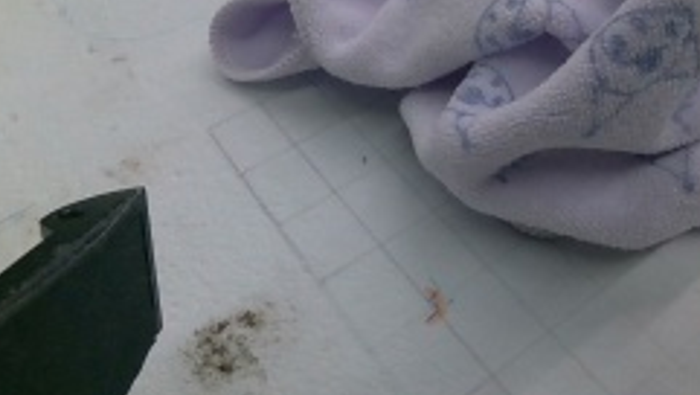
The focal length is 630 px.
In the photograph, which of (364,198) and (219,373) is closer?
(219,373)

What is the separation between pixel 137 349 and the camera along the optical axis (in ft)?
0.305

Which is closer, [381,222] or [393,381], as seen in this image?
[393,381]

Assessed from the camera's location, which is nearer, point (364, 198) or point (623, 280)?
point (623, 280)

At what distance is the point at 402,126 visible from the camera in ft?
0.675

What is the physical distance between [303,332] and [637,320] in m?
0.086

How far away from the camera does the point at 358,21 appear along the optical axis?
0.189 metres

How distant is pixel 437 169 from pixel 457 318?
3.9 centimetres

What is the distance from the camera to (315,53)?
0.645 feet

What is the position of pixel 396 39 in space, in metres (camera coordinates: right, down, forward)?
(0.013, -0.045, 0.177)

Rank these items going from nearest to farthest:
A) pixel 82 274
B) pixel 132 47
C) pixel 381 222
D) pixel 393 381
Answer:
pixel 82 274, pixel 393 381, pixel 381 222, pixel 132 47

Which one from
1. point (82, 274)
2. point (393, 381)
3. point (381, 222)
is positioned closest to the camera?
point (82, 274)

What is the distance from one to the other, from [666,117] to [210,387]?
0.130 m

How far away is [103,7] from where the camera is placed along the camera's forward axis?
0.258m

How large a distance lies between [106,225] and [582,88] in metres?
0.103

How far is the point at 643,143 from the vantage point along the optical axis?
150 millimetres

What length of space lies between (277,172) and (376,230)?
0.038 m

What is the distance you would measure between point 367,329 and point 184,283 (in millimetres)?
53

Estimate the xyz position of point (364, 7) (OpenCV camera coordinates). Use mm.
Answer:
(5, -58, 191)

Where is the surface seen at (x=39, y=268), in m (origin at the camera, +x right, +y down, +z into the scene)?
(-0.035, 0.008, 0.074)

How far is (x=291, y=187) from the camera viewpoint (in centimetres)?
19.5

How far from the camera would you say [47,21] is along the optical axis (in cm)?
25.5

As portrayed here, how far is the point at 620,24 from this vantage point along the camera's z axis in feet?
0.438
